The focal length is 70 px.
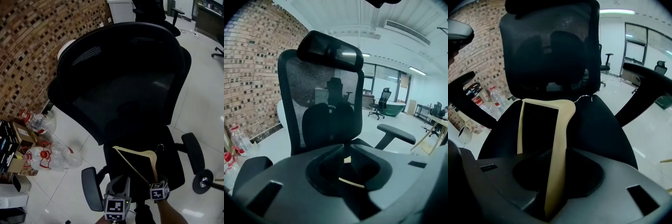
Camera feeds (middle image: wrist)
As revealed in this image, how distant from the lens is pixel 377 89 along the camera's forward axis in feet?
13.880

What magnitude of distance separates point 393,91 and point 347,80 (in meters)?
5.695

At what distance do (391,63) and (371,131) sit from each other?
200.46 inches

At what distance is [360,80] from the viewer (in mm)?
480

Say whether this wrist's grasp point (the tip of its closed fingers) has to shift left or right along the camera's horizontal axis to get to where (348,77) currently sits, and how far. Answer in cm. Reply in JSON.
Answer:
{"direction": "right", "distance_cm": 5.1}

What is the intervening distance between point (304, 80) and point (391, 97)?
5899mm

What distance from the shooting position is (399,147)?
1087 mm

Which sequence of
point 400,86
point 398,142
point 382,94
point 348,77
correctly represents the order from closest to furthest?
point 348,77 → point 398,142 → point 382,94 → point 400,86

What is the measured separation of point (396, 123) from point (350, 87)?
3.159 m

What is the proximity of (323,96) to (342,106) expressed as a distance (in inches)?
5.32

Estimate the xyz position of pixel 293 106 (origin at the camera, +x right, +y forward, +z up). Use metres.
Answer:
(-0.205, 0.302, 0.025)

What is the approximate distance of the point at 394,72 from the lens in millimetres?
3383

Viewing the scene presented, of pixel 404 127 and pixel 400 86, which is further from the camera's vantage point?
pixel 400 86

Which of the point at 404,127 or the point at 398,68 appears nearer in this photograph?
the point at 404,127

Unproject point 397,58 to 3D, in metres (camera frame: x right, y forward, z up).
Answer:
(3.724, 2.345, 3.465)

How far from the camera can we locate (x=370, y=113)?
123.78 inches

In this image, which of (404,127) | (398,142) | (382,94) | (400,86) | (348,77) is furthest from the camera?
(400,86)

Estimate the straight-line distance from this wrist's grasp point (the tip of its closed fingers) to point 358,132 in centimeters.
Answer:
44.9

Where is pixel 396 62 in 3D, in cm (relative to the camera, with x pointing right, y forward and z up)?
(408.5, 275.7, 355.4)

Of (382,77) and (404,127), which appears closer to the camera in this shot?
(404,127)

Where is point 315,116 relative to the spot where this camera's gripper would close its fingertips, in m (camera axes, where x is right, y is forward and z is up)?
(-0.137, 0.243, 0.026)

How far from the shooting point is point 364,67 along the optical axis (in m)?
4.100

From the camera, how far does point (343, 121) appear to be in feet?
1.420

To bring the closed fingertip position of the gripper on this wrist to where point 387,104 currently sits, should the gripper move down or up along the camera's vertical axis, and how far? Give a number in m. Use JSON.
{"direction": "up", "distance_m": 0.420}

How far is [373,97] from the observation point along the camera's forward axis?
3482mm

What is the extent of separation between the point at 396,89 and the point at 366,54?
11.695 ft

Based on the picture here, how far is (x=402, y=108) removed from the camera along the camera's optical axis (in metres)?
2.508
